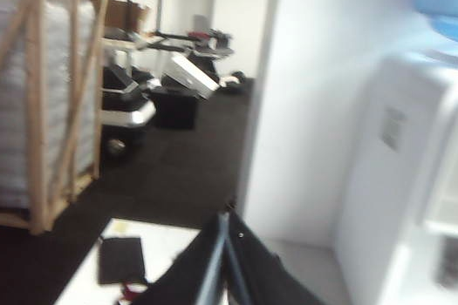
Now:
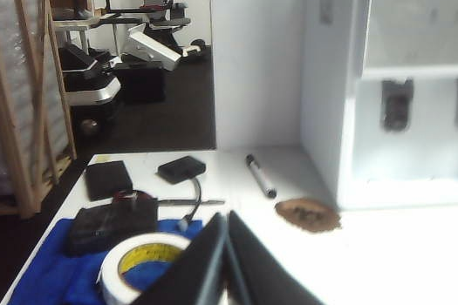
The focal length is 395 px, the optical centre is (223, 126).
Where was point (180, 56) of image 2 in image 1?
[217, 85]
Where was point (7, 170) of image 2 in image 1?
[27, 184]
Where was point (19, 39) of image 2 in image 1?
[66, 59]
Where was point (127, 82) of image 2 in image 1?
[162, 107]
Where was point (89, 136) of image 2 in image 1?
[113, 155]
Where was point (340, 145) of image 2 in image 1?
[386, 293]
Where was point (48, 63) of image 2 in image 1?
[89, 83]
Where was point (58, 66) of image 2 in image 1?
[99, 85]
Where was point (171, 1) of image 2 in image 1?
[219, 32]
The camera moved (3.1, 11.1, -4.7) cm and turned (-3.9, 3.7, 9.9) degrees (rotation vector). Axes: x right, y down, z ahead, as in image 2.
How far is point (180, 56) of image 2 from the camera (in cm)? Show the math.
Match in image 1: (217, 85)
Lens distortion: small
Without the rotation = (217, 85) rotated by (3.9, -3.7, -9.9) degrees = (182, 61)
Parallax in y = 61 - 56 = 5 px, too small to triangulate
Estimated depth ≈ 533.7 cm
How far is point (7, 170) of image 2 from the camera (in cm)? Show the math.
Match in image 1: (27, 184)
Lens distortion: small
Without the rotation = (27, 184) rotated by (3.9, -3.7, -9.9) degrees = (8, 194)
Parallax in y = 194 - 170 = 24 px
Pixels from centre = 194 - 126 = 68 px
Depth = (focal length * move down - pixels from centre * move ahead) / parallax = (395 * 11.1 - 68 * (-4.7)) / 24 = (4384.5 - (-319.6)) / 24 = 4704.1 / 24 = 196.0 cm
